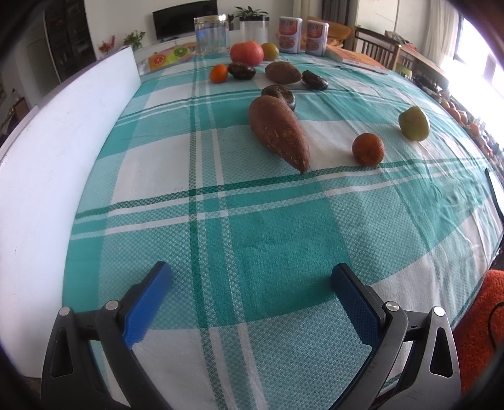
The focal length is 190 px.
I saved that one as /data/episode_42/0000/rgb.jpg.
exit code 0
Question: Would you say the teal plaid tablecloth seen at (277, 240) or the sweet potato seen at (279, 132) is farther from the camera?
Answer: The sweet potato.

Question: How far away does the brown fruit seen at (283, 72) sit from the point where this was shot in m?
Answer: 0.237 metres.

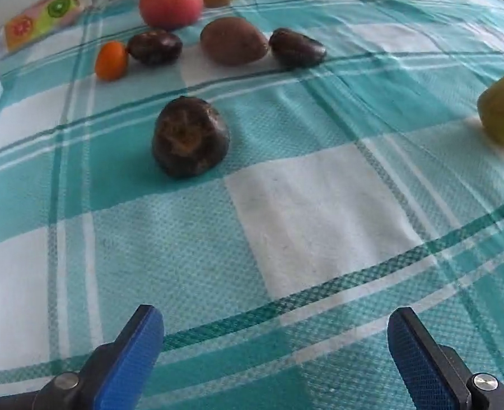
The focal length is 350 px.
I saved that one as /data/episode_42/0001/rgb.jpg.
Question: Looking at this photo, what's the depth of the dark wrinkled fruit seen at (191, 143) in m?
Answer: 0.173 metres.

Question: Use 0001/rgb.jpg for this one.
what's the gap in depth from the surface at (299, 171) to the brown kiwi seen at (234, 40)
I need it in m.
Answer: 0.055 metres.

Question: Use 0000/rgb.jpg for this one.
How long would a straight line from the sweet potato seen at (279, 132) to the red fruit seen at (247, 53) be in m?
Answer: 0.280 metres.

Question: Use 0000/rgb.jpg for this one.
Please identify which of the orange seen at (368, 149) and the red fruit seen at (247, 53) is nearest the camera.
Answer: The orange.

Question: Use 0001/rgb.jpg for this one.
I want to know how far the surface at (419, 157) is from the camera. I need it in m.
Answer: 0.185 metres.

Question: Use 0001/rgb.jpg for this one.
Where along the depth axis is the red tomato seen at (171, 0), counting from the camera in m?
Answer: 0.294 metres.

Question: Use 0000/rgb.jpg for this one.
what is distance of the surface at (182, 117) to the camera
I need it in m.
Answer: 0.206 metres.

